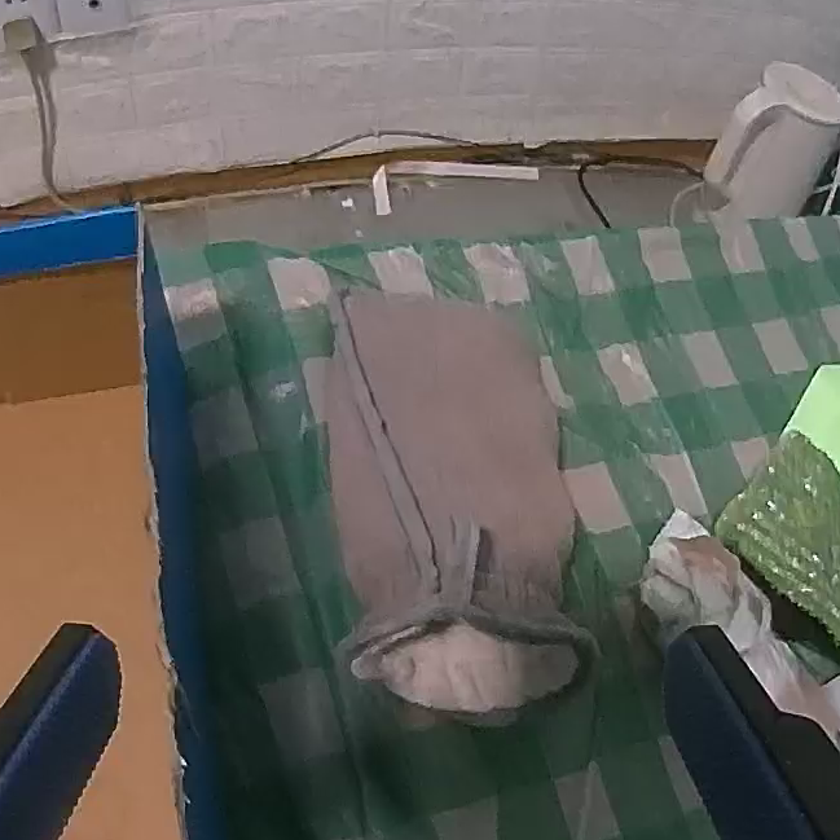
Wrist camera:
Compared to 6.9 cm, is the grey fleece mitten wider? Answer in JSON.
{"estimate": true}

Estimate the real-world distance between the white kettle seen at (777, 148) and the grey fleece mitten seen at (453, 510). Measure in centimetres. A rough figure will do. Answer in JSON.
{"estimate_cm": 80}

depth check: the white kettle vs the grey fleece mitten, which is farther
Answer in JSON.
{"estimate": "white kettle"}

